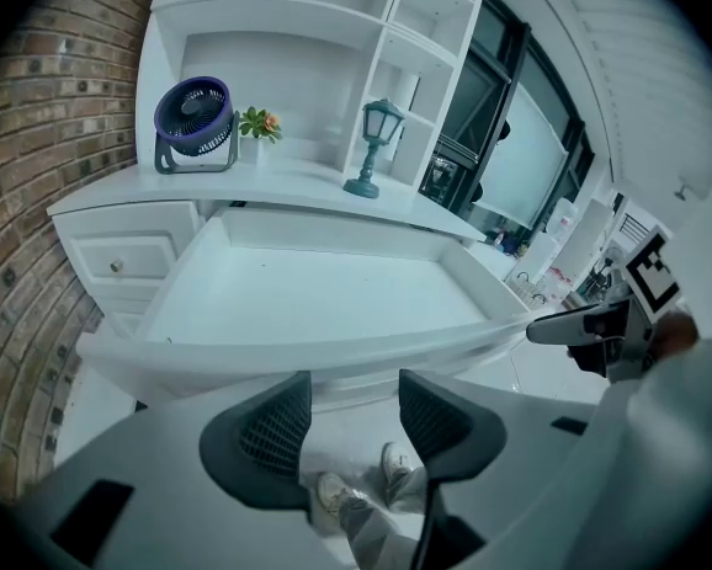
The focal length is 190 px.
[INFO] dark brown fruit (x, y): no dark brown fruit in view
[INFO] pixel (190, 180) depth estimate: 8.8 inches
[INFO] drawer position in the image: (314, 293)
